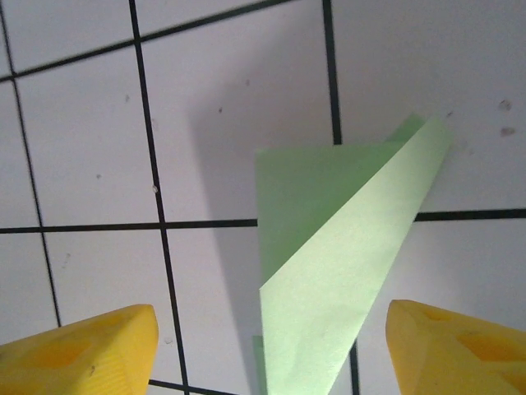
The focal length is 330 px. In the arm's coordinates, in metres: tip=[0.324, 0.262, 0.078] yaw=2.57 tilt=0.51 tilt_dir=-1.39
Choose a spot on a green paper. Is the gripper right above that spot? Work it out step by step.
Green paper: at (337, 250)
Going straight down, the gripper lands at: (309, 271)
Gap right in the image: about 0.011 m
Gap up in the image: about 0.009 m
Image right, in the arm's axes = (cos(yaw), sin(yaw)) = (cos(2.57), sin(2.57)) = (-0.841, 0.541)
Image up, in the arm's axes = (-sin(yaw), cos(yaw)) = (-0.541, -0.841)
Move = gap right * image right + gap up * image up = 0.011 * (-0.841, 0.541) + 0.009 * (-0.541, -0.841) = (-0.014, -0.002) m
New position = tip + move = (0.324, 0.262) + (-0.014, -0.002) = (0.310, 0.260) m
Length of the move = sqrt((-0.014)^2 + (-0.002)^2) = 0.014 m
Lined up (within 0.02 m)? 0.014 < 0.02, so yes
